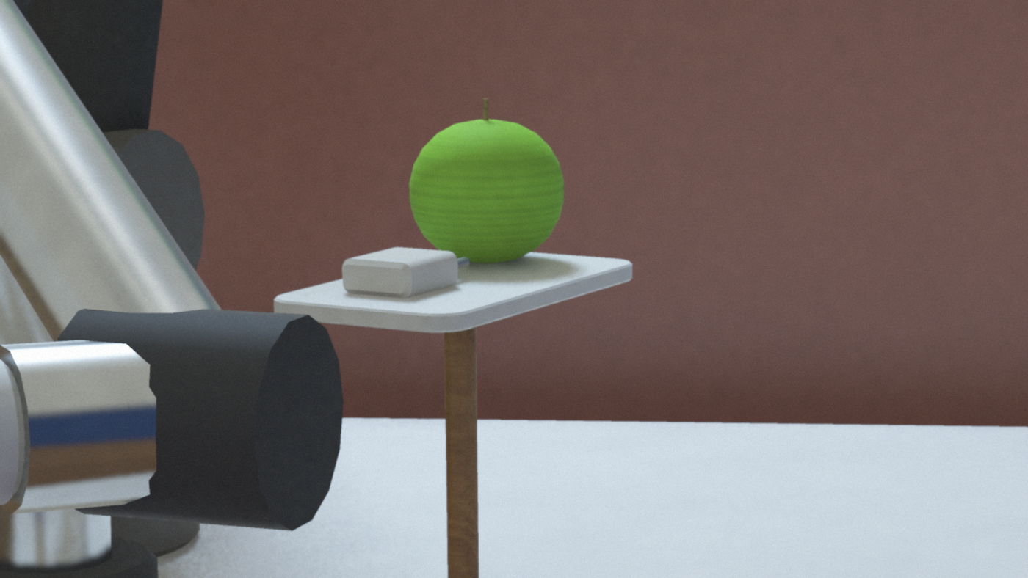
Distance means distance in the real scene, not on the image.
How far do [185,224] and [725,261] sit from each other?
493 millimetres

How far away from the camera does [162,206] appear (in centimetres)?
146.9

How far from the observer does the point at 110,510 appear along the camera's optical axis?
1024 millimetres

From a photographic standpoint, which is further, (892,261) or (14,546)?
(892,261)

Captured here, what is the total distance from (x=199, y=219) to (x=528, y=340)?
436mm

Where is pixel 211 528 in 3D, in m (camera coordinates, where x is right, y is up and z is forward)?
(-0.164, -0.130, 1.534)

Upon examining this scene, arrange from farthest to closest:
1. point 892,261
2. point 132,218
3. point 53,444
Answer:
1. point 892,261
2. point 132,218
3. point 53,444

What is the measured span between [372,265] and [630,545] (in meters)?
0.329

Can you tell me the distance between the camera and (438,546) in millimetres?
1490

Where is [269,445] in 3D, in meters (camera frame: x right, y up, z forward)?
(-0.085, -0.055, 0.989)

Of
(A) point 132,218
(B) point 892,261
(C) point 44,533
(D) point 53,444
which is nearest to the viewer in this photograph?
(D) point 53,444

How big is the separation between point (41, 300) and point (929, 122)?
0.912 meters

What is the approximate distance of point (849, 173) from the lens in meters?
1.852

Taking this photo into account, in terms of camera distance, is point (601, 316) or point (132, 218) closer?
point (132, 218)

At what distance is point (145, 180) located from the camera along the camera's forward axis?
1453 millimetres

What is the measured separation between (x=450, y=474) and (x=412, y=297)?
100 millimetres

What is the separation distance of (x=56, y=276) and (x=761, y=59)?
87.8 cm

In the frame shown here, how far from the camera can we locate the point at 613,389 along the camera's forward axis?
6.209ft

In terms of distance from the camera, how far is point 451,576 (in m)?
1.285

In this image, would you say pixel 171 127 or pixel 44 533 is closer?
pixel 44 533

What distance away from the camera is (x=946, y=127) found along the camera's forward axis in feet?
6.038

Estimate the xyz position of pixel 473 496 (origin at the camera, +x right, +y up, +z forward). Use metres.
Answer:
(-0.018, -0.094, 1.279)

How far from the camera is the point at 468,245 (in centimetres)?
128.9
